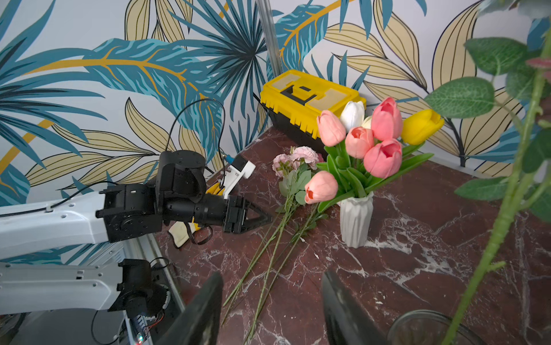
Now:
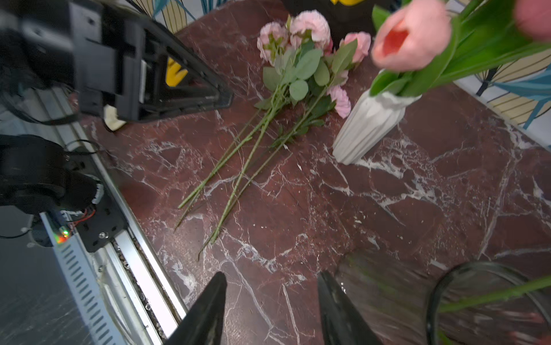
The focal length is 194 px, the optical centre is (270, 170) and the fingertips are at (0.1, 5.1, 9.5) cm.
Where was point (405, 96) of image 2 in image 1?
[361, 197]
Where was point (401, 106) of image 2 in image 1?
[363, 202]
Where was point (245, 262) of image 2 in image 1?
out of view
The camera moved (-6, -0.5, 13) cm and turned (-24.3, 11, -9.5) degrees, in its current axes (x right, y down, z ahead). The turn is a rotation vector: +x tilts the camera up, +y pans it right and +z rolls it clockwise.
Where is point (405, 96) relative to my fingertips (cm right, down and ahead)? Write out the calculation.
Match in image 1: (361, 197)
Lens distortion: small
Corrected for the turn = (361, 197) rotated by (24.3, -11, 9.5) degrees = (321, 125)
Shift in x = 321 - 405 = -84 px
Pixels from centre = 321 - 270 = 51 px
Depth = (focal length * move right - pixels from centre * move ahead) / shift = (194 * (-6) - 51 * 13) / (-84) = (-1164 - 663) / (-84) = -1827 / (-84) = 21.8 cm
Right of the camera: about 15.2 cm
Down from the camera: about -7.6 cm
From the fingertips = (right, down, depth) - fingertips = (15.2, -7.6, 21.8) - (0.1, 5.1, 9.5) = (15.1, -12.7, 12.3) cm
Would the fingertips close on that exact spot? no
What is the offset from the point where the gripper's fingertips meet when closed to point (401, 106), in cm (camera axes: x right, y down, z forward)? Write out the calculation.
Match in image 1: (363, 202)
Lens distortion: small
Corrected for the turn = (363, 202) rotated by (24.3, -11, 9.5) degrees = (321, 130)
Shift in x = 321 - 401 = -80 px
Pixels from centre = 321 - 270 = 51 px
Depth = (focal length * move right - pixels from centre * move ahead) / shift = (194 * (-6) - 51 * 13) / (-80) = (-1164 - 663) / (-80) = -1827 / (-80) = 22.8 cm
Right of the camera: about 15.4 cm
Down from the camera: about -7.0 cm
From the fingertips = (right, down, depth) - fingertips = (15.4, -7.0, 22.8) - (0.1, 5.1, 9.5) = (15.3, -12.1, 13.3) cm
Would the fingertips close on that exact spot? no
